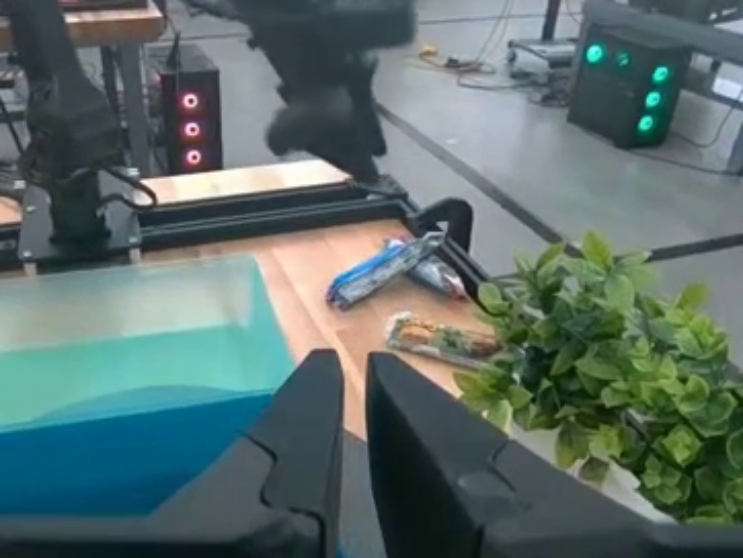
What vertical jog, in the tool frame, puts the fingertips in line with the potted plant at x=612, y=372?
down 13.1 centimeters
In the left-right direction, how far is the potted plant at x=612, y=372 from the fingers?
right 17.7 centimeters
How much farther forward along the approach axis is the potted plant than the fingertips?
24.0 centimeters
